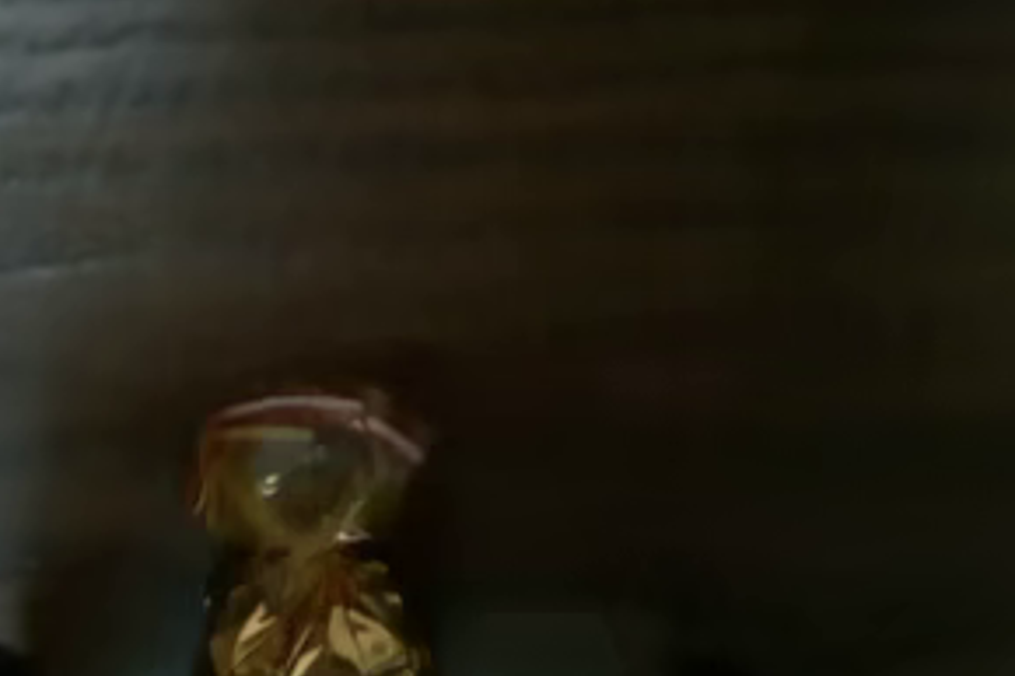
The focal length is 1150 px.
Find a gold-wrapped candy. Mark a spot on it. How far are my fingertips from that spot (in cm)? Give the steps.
Where the fingertips would meet: at (372, 654), depth ≈ 9.9 cm
Gold-wrapped candy: at (316, 660), depth ≈ 8.4 cm
Ahead = object depth - fingertip depth = 8.4 - 9.9 = -1.5 cm
Right of the fingertips ≈ -0.4 cm
Down from the fingertips ≈ -0.4 cm
Straight-line distance = √(ahead² + right² + down²) = √((-1.5)² + (-0.4)² + (-0.4)²) = 1.6 cm
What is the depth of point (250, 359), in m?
0.087
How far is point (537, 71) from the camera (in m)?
0.079
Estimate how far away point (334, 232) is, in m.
0.083
